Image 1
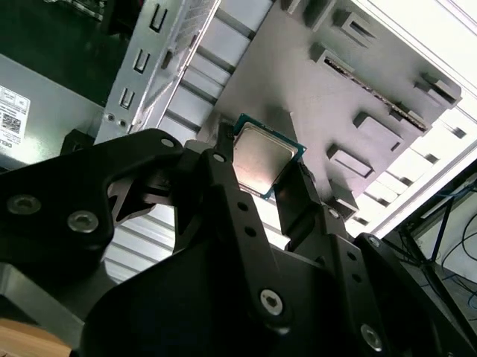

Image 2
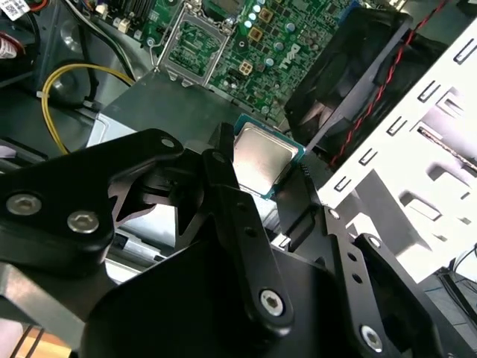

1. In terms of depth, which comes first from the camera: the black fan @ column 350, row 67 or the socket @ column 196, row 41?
black fan
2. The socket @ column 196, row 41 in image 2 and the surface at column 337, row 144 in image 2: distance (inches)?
7.2
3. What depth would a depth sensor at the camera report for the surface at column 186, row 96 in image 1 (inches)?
12.9
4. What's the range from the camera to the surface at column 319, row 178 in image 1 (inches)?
14.6
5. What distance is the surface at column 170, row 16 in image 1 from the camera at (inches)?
5.3
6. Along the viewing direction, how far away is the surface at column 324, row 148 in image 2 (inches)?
7.3
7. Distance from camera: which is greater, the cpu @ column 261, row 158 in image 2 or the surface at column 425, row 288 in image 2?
surface at column 425, row 288 in image 2
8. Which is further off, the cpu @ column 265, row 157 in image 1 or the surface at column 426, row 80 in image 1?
surface at column 426, row 80 in image 1
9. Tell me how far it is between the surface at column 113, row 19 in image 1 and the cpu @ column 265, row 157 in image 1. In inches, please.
4.1
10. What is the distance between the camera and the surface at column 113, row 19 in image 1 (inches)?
5.8
